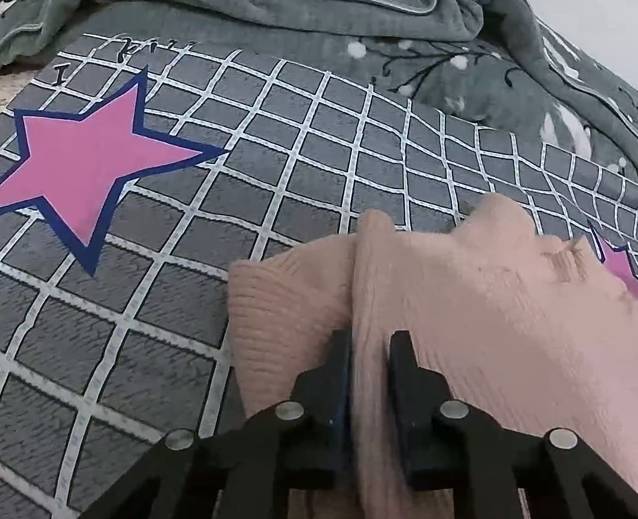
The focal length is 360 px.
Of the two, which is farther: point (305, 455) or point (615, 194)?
point (615, 194)

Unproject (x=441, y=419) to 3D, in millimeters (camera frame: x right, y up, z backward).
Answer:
(27, -38, -74)

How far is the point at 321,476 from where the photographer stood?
6.8 centimetres

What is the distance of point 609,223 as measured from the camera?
322mm

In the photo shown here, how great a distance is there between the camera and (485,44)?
0.34 metres

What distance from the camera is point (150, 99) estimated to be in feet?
0.77

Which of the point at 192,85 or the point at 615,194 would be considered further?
the point at 615,194

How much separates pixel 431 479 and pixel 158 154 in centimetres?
22.2

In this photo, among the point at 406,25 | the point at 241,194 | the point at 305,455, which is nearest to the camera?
the point at 305,455

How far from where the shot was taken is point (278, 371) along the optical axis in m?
0.11

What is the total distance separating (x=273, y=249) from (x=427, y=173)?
0.16m

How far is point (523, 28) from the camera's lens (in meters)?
0.30

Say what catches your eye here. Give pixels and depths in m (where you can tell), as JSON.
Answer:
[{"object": "rumpled grey-green blanket", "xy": [317, 4], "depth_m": 0.299}, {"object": "folded sleeve", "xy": [282, 306], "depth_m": 0.130}, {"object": "small pink ribbed knit sweater", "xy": [520, 330]}]

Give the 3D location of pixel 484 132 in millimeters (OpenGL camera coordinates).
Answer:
(177, 139, -341)

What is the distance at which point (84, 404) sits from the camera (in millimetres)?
98

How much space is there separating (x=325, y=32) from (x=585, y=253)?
324 millimetres

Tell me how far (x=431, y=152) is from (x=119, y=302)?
10.94 inches

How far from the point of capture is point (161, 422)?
104mm
